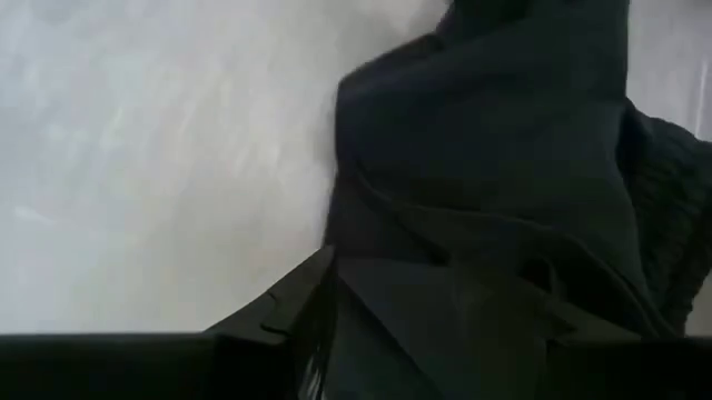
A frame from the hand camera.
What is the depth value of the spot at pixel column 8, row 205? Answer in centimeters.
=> Approx. 19.7 cm.
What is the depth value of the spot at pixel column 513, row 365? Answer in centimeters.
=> Approx. 7.0 cm.
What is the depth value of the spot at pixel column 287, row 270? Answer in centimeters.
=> Approx. 21.8 cm.
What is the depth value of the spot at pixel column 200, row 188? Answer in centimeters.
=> Approx. 21.6 cm.
